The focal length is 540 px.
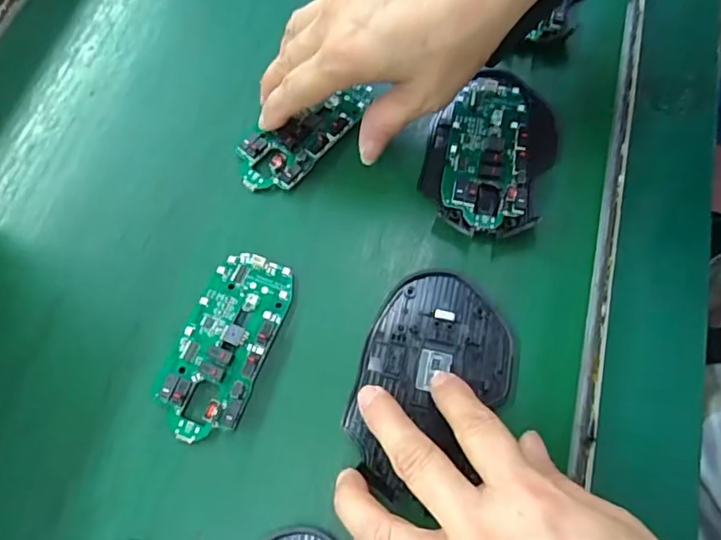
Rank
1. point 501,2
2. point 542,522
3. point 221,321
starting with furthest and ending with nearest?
point 221,321, point 501,2, point 542,522

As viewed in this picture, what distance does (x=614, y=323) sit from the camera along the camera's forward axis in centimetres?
31.7

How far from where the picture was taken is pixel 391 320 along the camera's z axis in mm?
283

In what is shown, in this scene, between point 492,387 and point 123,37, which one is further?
point 123,37

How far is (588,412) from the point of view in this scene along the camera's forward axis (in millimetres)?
270

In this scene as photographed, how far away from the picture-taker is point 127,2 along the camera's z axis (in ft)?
1.186

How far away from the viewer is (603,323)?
292 millimetres

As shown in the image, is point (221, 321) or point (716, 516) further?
point (716, 516)

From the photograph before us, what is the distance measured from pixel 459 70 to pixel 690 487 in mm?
255

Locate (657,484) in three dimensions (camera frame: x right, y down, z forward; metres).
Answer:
(0.164, 0.118, 0.298)

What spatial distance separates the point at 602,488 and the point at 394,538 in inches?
6.15

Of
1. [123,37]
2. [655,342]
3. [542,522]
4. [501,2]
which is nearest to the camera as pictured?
[542,522]

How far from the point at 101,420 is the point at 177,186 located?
0.134 meters

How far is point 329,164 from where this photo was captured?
1.058ft

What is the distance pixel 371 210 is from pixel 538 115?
120 mm

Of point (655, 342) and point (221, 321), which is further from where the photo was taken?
point (655, 342)

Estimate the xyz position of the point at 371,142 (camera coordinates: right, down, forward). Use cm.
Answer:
(0.6, -7.2, 30.6)

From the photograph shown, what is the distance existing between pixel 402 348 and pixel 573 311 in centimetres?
9.7

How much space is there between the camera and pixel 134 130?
325 millimetres

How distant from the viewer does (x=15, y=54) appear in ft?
1.150

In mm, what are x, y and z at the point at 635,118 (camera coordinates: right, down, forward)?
(170, -93, 333)

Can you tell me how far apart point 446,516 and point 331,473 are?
0.077 m

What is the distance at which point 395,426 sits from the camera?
0.765ft
